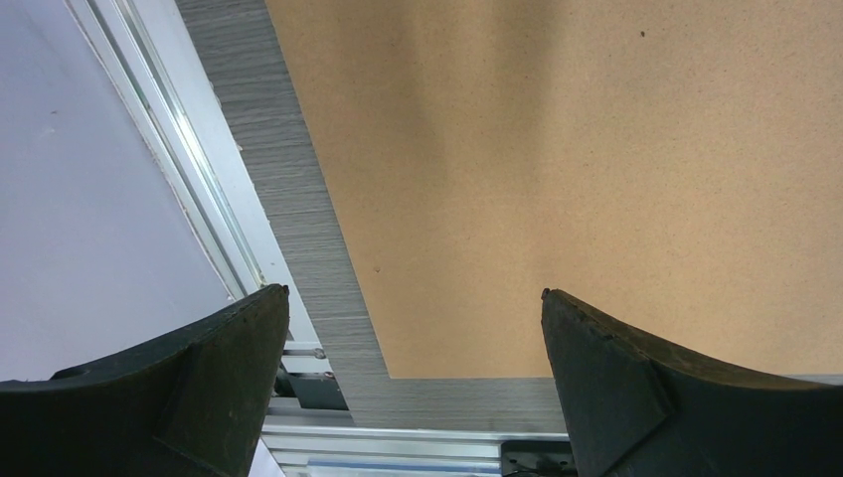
Query: How far does the TCP still need to travel forward to reach the level of the brown backing board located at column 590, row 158?
(1) 5 cm
(2) 7 cm
(3) 14 cm
(4) 10 cm
Result: 2
Query: Relative to the hand, does the brown backing board fall on the left or right?
(1) left
(2) right
Result: 2
